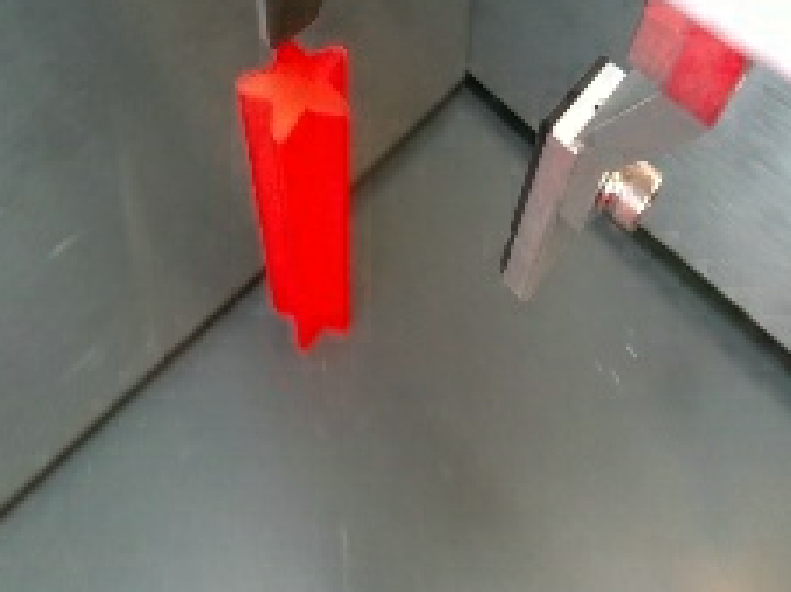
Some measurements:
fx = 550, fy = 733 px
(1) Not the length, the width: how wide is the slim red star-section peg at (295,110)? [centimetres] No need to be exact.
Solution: 3 cm
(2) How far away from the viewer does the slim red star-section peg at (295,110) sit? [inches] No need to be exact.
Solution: 6 in
